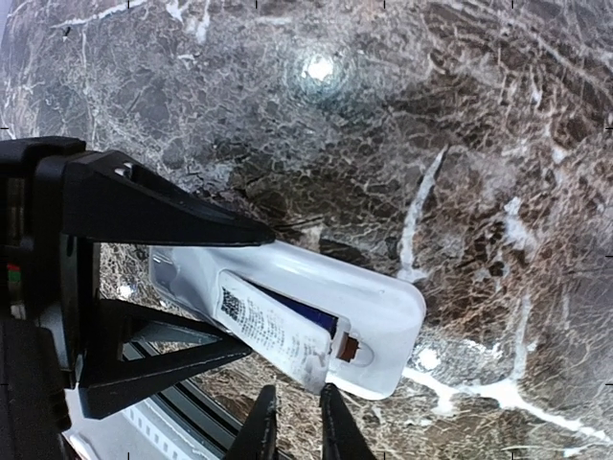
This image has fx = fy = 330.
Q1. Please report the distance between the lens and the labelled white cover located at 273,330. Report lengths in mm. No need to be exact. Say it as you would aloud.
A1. One hundred three millimetres

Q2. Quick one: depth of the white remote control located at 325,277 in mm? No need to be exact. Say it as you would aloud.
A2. One hundred eleven millimetres

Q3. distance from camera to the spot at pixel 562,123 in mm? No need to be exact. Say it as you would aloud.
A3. Eighty-one millimetres

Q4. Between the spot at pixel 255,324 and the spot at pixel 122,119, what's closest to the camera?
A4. The spot at pixel 255,324

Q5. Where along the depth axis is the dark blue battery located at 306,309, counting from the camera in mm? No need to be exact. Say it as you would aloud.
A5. One hundred ten millimetres

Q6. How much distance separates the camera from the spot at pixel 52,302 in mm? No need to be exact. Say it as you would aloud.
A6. Seventy-eight millimetres

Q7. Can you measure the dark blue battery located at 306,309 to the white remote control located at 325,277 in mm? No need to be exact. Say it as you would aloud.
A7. Thirteen millimetres

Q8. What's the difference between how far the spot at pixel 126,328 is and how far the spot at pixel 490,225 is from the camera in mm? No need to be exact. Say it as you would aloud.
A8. Thirty-five millimetres

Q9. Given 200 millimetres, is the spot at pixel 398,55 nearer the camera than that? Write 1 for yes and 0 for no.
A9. 1

